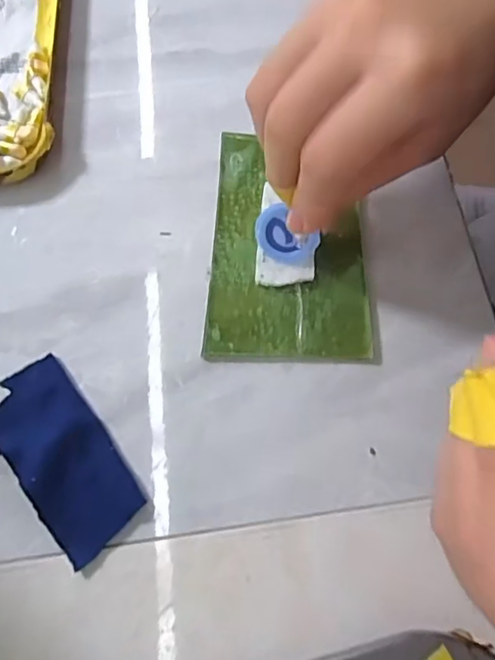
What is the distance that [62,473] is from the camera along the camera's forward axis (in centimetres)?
20.7

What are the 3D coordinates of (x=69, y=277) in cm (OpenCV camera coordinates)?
(-7.7, -2.6, 22.7)

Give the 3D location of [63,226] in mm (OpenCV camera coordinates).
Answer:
(-83, -49, 231)

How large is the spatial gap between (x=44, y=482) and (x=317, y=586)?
10.2cm

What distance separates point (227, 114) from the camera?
24.3 centimetres

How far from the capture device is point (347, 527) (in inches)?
8.28

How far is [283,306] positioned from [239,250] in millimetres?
31

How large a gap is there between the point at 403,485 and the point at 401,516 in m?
0.010

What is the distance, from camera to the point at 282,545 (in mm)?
208

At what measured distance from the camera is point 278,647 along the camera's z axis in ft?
0.627

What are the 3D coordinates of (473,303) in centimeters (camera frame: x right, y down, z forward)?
(9.8, -1.4, 22.6)

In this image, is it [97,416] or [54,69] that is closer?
[97,416]

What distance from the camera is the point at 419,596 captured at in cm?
19.8

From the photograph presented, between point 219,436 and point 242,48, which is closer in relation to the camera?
point 219,436

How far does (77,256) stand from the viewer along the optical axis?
229 millimetres

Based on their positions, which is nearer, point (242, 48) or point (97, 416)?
point (97, 416)

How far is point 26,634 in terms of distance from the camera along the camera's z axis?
0.667 feet

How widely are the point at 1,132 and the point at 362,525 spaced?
0.223 meters

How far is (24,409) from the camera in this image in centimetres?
21.3

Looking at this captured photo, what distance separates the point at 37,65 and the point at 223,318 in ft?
0.511

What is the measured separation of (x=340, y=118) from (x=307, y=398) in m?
0.114
